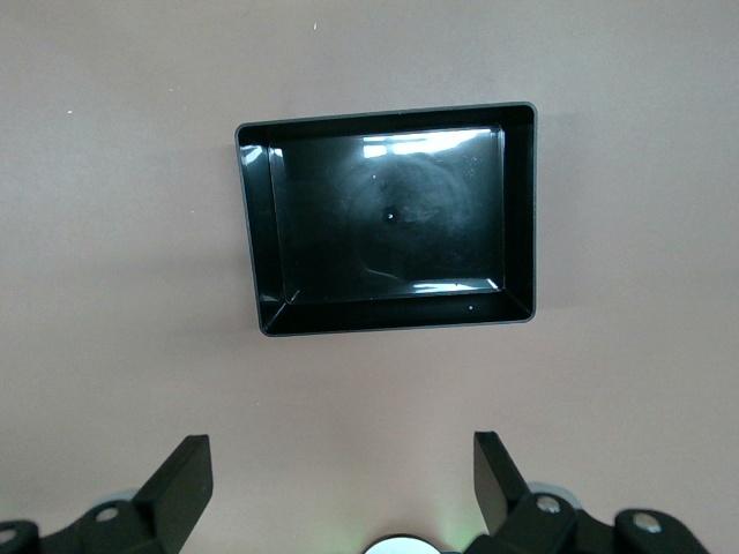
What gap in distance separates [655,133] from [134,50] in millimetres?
658

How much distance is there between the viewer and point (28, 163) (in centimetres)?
58.8

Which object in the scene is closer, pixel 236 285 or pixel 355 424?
pixel 236 285

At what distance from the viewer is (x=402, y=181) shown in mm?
580

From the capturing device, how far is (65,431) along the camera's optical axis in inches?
26.79

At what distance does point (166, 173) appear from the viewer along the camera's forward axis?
23.08 inches

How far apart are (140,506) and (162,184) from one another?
1.825ft

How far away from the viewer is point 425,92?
55.3 cm

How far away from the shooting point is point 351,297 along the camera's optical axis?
61.8cm

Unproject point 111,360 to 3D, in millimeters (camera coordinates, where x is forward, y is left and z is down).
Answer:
(651, 383, 120)

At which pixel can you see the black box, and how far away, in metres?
[520, 208], 0.531 metres

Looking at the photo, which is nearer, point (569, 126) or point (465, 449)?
point (569, 126)

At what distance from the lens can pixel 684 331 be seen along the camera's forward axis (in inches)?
24.01

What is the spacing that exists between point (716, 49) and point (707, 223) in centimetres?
20.9

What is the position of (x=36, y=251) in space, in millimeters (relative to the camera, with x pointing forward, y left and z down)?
(615, 467, -39)

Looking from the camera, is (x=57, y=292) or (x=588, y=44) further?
(x=57, y=292)

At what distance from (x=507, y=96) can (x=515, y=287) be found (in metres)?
0.239

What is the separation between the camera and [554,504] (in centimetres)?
10.2
